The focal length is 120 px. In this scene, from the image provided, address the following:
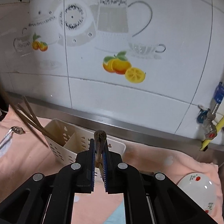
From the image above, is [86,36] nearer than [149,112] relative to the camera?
Yes

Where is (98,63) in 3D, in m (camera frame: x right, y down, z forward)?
(-0.029, -0.112, 0.266)

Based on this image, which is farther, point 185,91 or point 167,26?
point 185,91

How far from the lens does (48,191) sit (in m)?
0.058

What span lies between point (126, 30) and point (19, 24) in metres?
0.333

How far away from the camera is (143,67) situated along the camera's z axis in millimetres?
246

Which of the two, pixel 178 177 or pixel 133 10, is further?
pixel 178 177

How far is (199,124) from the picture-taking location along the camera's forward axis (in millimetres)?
282

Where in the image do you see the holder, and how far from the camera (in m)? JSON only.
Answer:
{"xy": [65, 136], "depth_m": 0.317}

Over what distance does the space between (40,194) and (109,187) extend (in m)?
0.042

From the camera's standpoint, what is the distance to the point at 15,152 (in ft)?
1.060

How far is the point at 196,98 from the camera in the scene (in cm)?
24.7

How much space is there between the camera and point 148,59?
9.14 inches

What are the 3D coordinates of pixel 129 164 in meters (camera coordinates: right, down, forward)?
(0.058, 0.164, 0.362)

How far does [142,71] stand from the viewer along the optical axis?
0.826 feet

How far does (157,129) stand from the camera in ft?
1.096

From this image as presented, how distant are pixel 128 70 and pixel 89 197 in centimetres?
33.7

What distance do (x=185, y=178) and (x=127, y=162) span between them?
8.19 inches
